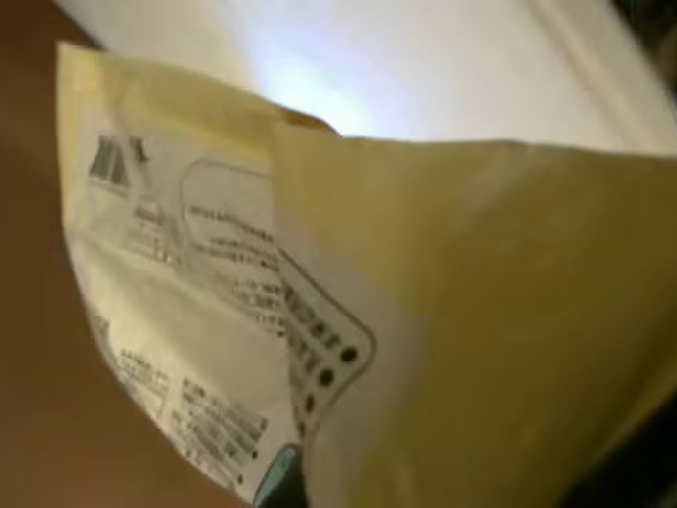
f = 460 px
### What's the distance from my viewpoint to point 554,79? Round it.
~32 cm.

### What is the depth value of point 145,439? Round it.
~42 cm.

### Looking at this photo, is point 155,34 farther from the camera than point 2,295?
Yes.

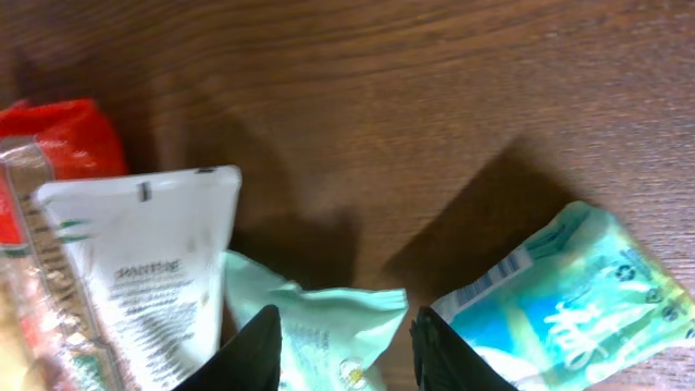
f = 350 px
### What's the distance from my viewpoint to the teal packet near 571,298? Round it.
~10 cm.

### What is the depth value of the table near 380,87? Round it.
~14 cm.

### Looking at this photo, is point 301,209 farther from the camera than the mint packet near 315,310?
Yes.

